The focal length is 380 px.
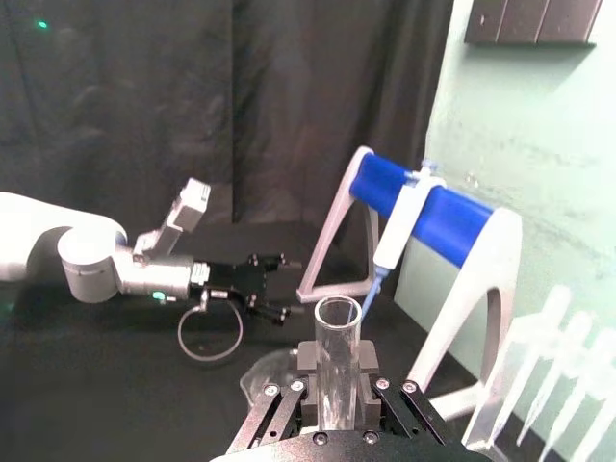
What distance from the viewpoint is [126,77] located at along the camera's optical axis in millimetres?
722

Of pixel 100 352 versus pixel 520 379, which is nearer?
pixel 520 379

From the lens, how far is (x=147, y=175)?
0.81 metres

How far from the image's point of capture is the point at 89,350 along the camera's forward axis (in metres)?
0.50

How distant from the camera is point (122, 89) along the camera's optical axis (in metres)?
0.73

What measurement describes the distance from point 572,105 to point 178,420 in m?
0.80

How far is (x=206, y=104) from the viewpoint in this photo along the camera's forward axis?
0.80 m

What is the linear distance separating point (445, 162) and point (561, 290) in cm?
66.2

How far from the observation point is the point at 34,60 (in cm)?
66.5

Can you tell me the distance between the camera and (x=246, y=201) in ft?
3.09

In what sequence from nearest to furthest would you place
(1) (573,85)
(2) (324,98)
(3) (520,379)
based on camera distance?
(3) (520,379) → (1) (573,85) → (2) (324,98)

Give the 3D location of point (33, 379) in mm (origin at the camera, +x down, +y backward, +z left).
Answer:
(178, -451, 330)

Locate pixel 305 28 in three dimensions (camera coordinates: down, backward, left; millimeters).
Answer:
(-435, -805, 4)

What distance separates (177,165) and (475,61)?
0.70 m

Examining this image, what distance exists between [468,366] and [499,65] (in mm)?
699

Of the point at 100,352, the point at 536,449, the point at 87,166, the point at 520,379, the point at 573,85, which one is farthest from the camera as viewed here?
the point at 87,166

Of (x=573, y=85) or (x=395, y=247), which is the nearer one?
(x=395, y=247)

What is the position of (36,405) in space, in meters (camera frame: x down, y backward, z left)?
(0.195, -0.421, 0.304)

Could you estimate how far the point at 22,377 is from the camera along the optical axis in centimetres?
45.1

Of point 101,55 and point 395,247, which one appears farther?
point 101,55

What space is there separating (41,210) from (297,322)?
1.267 feet

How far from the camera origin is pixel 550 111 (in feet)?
2.31

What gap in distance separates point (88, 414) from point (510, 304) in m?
0.49
